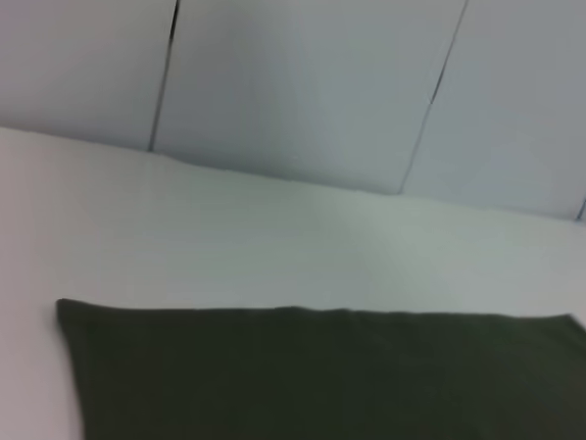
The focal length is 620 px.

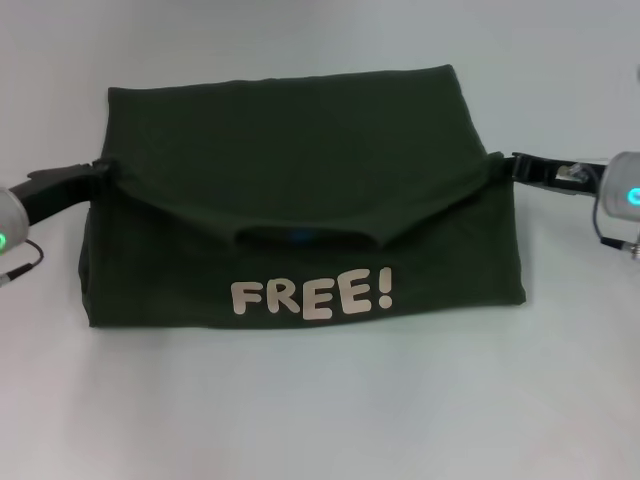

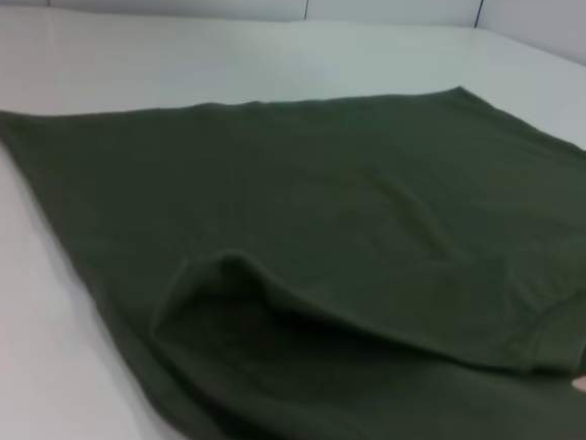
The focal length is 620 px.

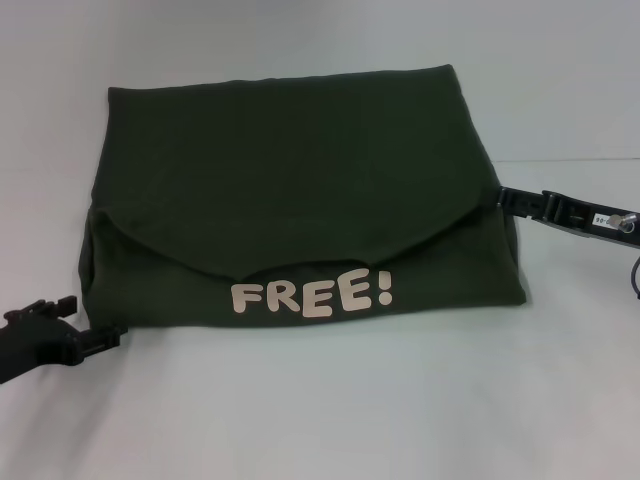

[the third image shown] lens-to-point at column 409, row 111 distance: 26.6 inches
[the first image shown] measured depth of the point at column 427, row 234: 33.5 inches
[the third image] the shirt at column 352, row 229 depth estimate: 16.5 inches
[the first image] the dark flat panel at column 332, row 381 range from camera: 18.0 inches
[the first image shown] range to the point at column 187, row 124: 33.6 inches
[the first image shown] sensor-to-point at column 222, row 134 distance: 34.3 inches
